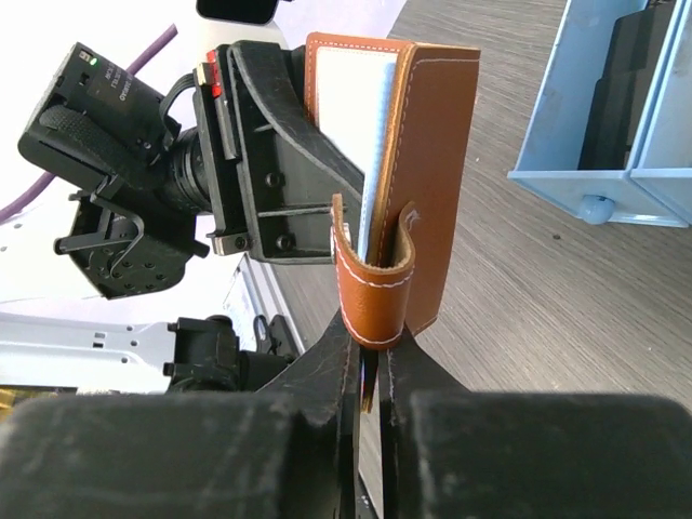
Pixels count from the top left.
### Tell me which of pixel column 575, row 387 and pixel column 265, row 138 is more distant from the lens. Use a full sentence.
Comparing pixel column 265, row 138 and pixel column 575, row 387, the more distant object is pixel column 575, row 387.

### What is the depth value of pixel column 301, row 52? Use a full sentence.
Along the camera's viewing axis, pixel column 301, row 52 is 8.5in out.

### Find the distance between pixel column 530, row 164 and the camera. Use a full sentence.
The range from the camera to pixel column 530, row 164 is 11.0in.

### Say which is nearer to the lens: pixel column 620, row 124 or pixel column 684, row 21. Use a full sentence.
Measured from the camera, the closer of pixel column 620, row 124 and pixel column 684, row 21 is pixel column 684, row 21.

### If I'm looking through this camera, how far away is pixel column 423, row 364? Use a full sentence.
Looking through the camera, pixel column 423, row 364 is about 3.6in away.

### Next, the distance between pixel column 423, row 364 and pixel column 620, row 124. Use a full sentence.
The segment joining pixel column 423, row 364 and pixel column 620, row 124 has a length of 10.3in.

